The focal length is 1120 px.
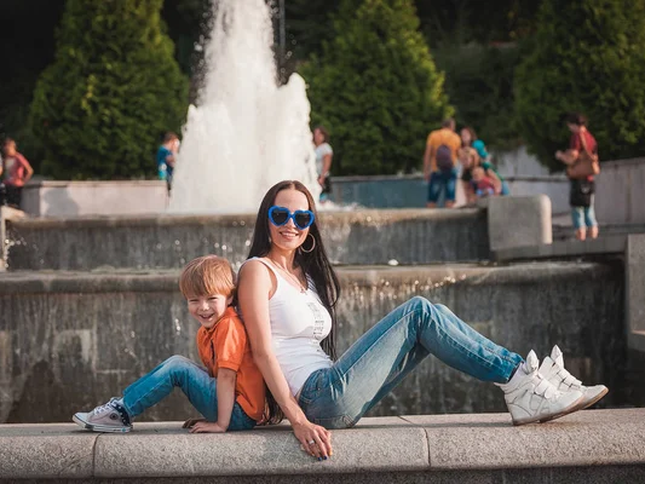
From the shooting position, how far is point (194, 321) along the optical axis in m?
7.64

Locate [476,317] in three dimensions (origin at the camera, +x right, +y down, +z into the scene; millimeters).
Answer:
(1088, 536, 7896)

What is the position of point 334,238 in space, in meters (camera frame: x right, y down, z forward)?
(0.11, -0.03, 10.43)

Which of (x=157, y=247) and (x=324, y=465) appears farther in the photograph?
(x=157, y=247)

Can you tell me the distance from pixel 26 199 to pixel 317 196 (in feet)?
16.7

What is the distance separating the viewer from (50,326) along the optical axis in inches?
300

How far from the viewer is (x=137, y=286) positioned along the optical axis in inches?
297

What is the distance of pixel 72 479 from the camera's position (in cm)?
407

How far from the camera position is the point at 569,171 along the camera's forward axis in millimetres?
12117

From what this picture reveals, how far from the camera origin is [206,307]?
4.19 metres

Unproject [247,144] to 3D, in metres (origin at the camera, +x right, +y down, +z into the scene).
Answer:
(-1.18, -1.53, 17.57)

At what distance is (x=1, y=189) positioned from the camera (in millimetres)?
15456

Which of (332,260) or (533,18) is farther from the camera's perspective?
(533,18)

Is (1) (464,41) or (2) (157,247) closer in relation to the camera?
(2) (157,247)

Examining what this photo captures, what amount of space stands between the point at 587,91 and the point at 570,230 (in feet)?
13.4

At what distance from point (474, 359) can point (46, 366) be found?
164 inches

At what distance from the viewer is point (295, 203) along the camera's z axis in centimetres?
437

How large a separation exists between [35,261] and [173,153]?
6930 millimetres

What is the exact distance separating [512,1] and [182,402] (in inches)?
1054

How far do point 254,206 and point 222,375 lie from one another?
11972 millimetres

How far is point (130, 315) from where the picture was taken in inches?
299

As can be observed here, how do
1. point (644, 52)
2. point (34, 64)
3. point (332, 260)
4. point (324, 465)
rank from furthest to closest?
point (34, 64) > point (644, 52) > point (332, 260) > point (324, 465)

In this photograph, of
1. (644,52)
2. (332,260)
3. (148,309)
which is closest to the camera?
(148,309)
